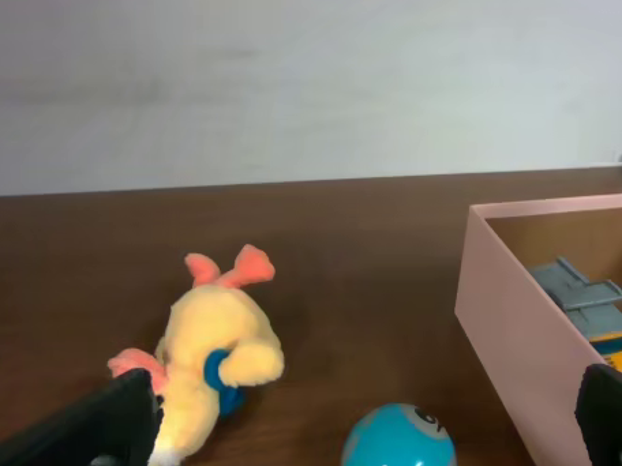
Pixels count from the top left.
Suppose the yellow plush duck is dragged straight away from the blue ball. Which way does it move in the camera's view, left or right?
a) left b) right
a
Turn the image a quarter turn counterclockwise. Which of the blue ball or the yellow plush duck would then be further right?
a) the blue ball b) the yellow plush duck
a
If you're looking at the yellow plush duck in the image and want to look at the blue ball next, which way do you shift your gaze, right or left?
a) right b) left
a
